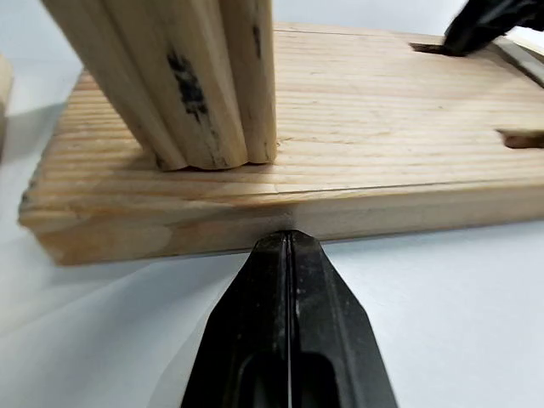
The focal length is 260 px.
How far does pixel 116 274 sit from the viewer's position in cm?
9.1

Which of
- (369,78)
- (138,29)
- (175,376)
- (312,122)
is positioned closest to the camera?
(138,29)

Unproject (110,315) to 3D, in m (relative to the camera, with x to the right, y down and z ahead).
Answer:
(-0.055, 0.030, 0.083)

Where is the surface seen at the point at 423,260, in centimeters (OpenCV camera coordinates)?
(5.9, 1.6, 10.6)

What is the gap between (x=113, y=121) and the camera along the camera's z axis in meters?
0.093

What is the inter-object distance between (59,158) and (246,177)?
0.058 meters

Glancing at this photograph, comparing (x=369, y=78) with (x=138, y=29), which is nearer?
(x=138, y=29)

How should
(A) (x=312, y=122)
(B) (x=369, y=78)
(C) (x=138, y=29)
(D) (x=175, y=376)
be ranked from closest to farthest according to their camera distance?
(C) (x=138, y=29) < (D) (x=175, y=376) < (A) (x=312, y=122) < (B) (x=369, y=78)

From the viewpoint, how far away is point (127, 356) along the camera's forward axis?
78mm

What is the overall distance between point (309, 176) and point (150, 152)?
50mm

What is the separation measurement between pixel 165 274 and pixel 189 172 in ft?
0.126

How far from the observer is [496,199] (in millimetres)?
98

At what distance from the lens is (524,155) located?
10.6 centimetres

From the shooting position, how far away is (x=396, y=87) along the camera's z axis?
12.5 centimetres

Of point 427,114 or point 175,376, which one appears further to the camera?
point 427,114

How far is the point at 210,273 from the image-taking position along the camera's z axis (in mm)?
93

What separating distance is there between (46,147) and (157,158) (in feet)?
0.129

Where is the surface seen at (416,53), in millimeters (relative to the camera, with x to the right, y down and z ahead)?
(79, -97, 150)

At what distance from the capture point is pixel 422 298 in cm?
9.6

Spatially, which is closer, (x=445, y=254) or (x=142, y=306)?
(x=142, y=306)

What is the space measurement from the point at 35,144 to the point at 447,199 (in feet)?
0.581

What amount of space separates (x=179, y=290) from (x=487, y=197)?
0.117 meters

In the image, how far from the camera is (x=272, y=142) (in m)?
0.081
